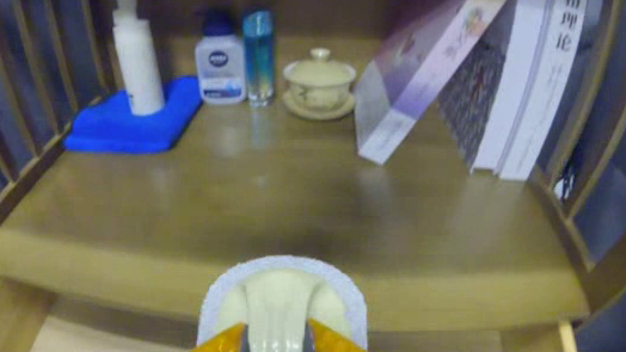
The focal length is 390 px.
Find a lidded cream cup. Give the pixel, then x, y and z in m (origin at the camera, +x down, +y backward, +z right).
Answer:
[320,82], at (-0.114, -0.399, 0.010)

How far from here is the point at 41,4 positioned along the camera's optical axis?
0.300 meters

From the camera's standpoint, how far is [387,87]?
0.365m

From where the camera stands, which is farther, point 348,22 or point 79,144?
point 348,22

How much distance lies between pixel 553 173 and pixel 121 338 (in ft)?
1.515

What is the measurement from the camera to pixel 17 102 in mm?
286

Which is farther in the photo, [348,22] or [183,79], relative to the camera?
[183,79]

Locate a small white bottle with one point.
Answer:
(220, 63)

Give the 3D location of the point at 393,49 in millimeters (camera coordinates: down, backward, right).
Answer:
(-156, -390, 90)

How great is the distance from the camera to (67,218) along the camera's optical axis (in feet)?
0.965

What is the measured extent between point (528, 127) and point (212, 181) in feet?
1.010

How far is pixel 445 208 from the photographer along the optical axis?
0.326 metres

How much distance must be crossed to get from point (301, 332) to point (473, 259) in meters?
0.200

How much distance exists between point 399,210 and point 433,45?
0.164m

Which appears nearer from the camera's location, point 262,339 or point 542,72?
point 262,339

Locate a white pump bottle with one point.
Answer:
(135, 51)

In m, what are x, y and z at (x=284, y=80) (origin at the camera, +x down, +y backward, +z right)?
(-0.140, -0.477, -0.034)

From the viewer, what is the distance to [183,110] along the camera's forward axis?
429 mm

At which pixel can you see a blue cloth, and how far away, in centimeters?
(128,127), 38.0 centimeters

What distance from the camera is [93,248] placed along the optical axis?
270 millimetres

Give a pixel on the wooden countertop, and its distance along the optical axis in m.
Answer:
[265,216], 0.315 m

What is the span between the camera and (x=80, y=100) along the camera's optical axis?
40.4 cm
